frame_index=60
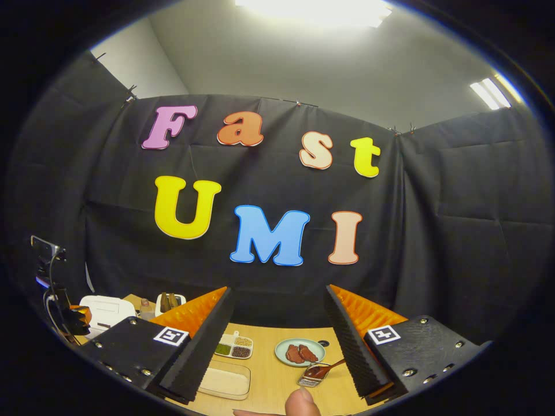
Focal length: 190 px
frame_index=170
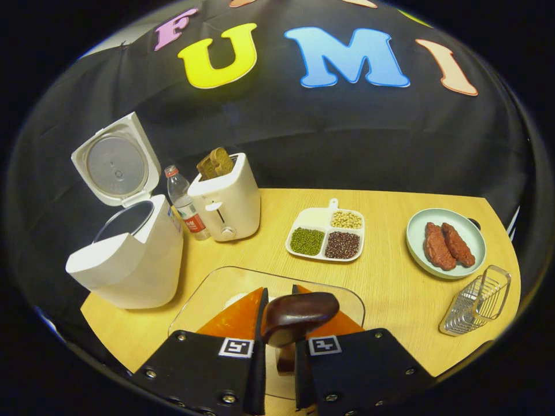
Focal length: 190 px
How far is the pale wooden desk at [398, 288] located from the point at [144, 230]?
46.5 cm

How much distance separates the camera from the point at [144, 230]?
27.7 cm

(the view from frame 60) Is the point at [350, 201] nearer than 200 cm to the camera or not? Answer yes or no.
yes

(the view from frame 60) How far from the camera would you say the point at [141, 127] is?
72.2 cm

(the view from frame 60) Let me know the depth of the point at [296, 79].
193.9 cm

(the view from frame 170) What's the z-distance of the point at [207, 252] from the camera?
42.4 cm

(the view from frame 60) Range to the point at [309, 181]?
88.7 cm

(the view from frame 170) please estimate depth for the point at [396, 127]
43.3 cm

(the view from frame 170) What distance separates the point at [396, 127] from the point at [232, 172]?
50.3 cm

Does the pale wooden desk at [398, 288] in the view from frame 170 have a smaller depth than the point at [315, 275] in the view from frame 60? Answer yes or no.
yes

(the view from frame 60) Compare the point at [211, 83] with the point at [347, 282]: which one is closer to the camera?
the point at [347, 282]

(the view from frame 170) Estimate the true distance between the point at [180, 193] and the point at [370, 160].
55.8 cm

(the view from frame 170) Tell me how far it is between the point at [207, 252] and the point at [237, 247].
8.1 cm

